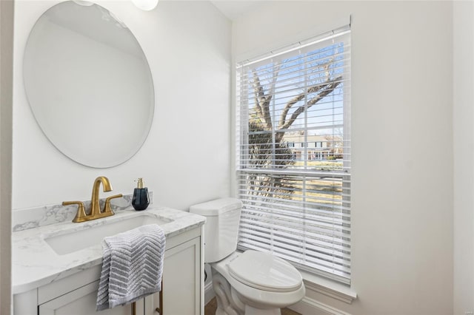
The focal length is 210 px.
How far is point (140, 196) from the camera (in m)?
1.158
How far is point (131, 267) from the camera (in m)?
0.704
